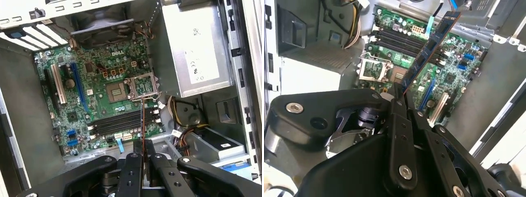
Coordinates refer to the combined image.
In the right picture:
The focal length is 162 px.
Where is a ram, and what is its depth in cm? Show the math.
Location: (429, 47)
Edge pixels: (402, 86), (455, 12)
Size in the image = sqrt((455 - 402)**2 + (86 - 12)**2) = 91 px
True size ~ 7.6 cm
Distance = focal length * true size / size in the image = 162 * 7.6 / 91 = 13.5 cm
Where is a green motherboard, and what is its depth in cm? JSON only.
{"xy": [457, 61], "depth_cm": 34.9}
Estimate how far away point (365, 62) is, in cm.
33.7
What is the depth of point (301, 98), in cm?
7.6
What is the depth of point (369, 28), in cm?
33.0
